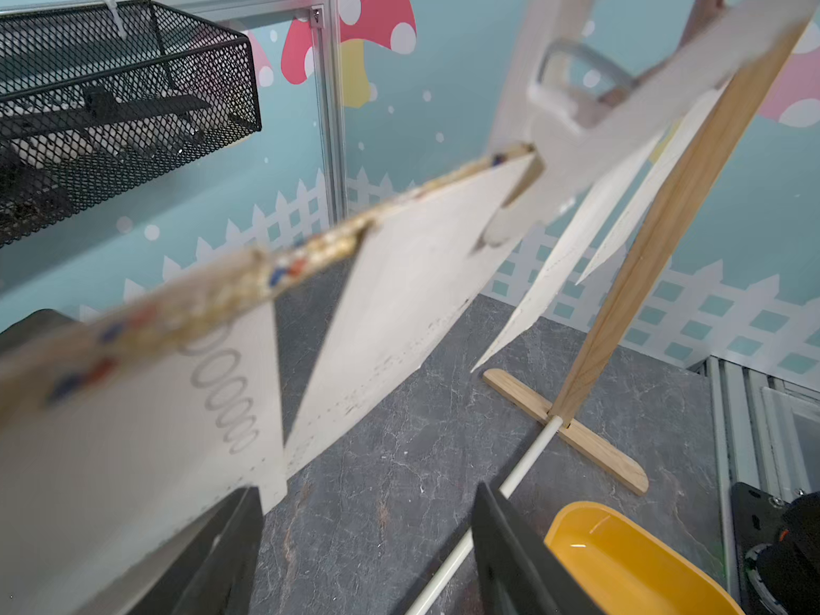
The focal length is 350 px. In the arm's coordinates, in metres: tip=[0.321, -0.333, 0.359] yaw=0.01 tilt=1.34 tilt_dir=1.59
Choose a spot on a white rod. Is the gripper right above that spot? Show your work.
White rod: at (423, 602)
Where the gripper would land: (364, 508)
Offset right in the image ≈ 0.048 m
Offset up in the image ≈ 0.050 m (measured in the arm's xy plane; from this camera angle, the point appears below the landing spot)
Image right, in the arm's axes = (cos(yaw), sin(yaw)) = (cos(0.01), sin(0.01)) = (1.000, 0.010)
Image up, in the arm's axes = (-sin(yaw), cos(yaw)) = (-0.010, 1.000)
Move = offset right × image right + offset up × image up = 0.048 × (1.000, 0.010) + 0.050 × (-0.010, 1.000) = (0.048, 0.050) m
Target = tip + move = (0.321, -0.333) + (0.048, 0.050) = (0.369, -0.283) m
Length of the move = √(0.048² + 0.050²) = 0.069 m
Lined up (within 0.02 m)? 0.069 ≥ 0.02, so no
